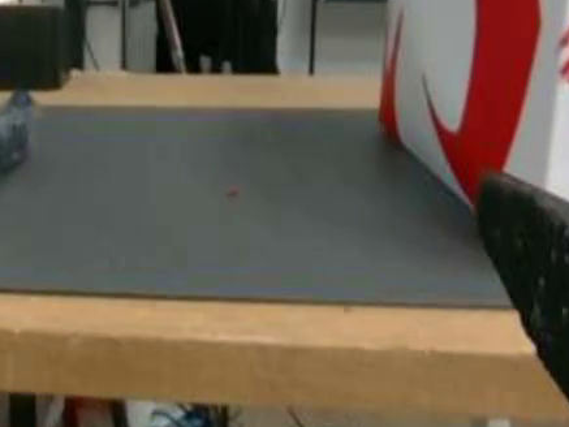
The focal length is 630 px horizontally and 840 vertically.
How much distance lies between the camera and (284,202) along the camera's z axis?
0.389m

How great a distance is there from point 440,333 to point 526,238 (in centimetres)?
15.8

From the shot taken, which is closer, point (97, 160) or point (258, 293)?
point (258, 293)

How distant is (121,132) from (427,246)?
0.976 feet

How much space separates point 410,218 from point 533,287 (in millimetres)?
267

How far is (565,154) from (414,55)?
15.0 centimetres

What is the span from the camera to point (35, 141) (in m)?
0.492

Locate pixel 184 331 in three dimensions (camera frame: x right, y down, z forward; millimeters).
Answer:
(-40, 35, 250)

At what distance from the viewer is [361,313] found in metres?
0.276

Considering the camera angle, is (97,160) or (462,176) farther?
(97,160)

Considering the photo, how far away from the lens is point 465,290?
29.7 centimetres

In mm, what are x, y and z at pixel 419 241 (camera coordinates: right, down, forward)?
(67, 10, 345)

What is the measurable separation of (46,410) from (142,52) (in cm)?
135.5

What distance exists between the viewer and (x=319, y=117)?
0.622 m

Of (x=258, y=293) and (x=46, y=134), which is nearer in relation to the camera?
(x=258, y=293)

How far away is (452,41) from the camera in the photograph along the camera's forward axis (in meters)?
0.377

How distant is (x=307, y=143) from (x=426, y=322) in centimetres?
27.3

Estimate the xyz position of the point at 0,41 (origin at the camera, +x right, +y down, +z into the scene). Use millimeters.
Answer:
(-336, -153, 696)

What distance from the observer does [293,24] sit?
2756mm

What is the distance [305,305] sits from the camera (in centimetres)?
27.7

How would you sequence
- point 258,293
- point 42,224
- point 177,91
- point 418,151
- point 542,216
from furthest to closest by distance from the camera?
1. point 177,91
2. point 418,151
3. point 42,224
4. point 258,293
5. point 542,216

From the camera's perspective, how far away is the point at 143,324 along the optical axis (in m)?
0.251

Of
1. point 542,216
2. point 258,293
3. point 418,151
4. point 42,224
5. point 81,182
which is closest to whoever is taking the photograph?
point 542,216
